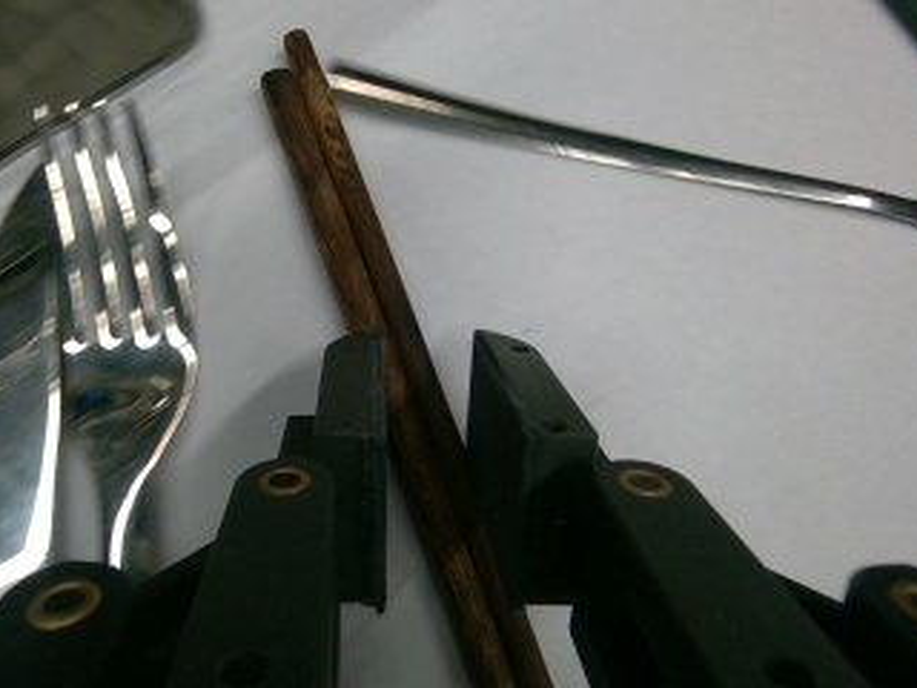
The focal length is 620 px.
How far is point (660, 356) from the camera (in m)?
0.120
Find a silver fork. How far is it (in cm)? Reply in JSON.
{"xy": [130, 359], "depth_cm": 11.2}
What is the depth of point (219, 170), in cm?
12.9
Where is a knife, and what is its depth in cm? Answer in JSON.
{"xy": [12, 408], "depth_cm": 10.6}
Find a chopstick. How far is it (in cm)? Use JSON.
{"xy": [491, 629], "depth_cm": 10.1}
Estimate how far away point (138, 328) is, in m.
0.115
